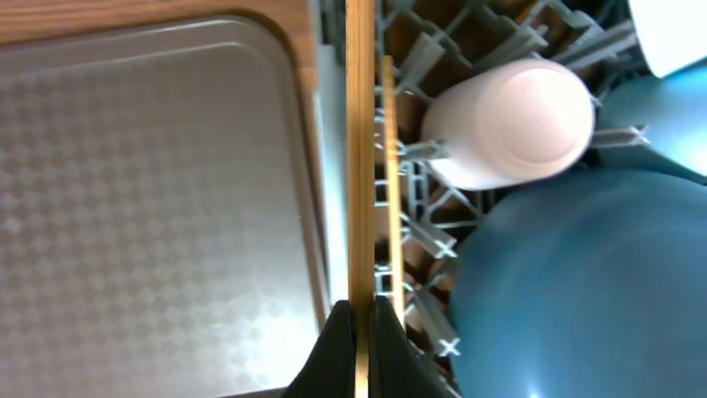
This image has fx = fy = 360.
1. Tell me whether the chopstick seen at (359, 144) is closer to the camera than the point at (170, 344).
yep
2. The point at (196, 293) and the pink cup seen at (508, 105): which is further from the camera?
My answer is the point at (196, 293).
3. Which object, the point at (583, 304) or the point at (460, 231), has more distance to the camera?
That would be the point at (460, 231).
4. How far into the scene is the point at (41, 279), counting from the camera?
Somewhere near 27.5 cm.
5. Could you estimate how far the point at (605, 357) is from the camera?
Looks like 16.3 cm.
6. Has the point at (246, 46) got more than 20 cm of space between it and the camera?
yep
7. how far the pink cup seen at (508, 105) from the chopstick seen at (359, 144)
Around 10.9 cm.
